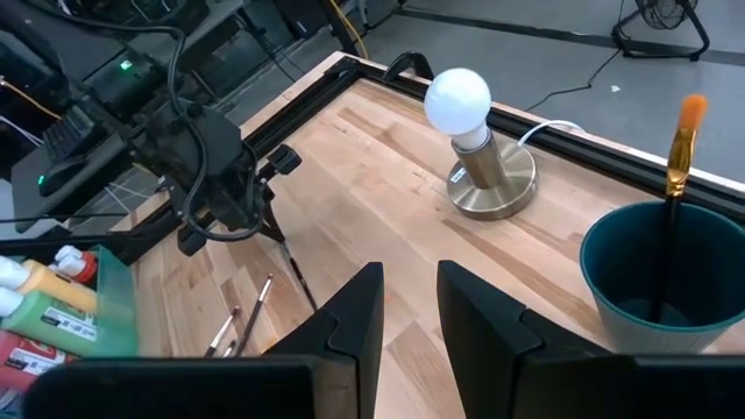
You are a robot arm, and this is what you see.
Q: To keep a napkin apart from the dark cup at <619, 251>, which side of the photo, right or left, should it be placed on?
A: left
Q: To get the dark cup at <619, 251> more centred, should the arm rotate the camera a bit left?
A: no
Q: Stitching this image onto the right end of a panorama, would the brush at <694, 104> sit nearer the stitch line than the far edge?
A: no
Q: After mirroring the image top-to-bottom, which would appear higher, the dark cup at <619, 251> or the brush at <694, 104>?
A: the dark cup
